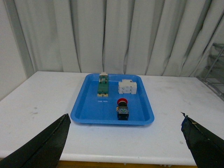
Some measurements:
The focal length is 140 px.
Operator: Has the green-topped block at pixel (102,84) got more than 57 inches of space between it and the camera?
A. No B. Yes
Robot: A.
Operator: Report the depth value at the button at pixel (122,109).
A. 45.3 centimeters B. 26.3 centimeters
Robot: A.
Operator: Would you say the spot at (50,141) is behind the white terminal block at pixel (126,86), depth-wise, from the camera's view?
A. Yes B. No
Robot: B.
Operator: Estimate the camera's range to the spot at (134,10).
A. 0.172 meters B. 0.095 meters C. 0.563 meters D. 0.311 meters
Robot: C.
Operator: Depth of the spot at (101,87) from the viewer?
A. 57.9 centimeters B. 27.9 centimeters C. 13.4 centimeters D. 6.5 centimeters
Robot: A.
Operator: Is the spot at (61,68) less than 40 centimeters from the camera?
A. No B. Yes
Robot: A.
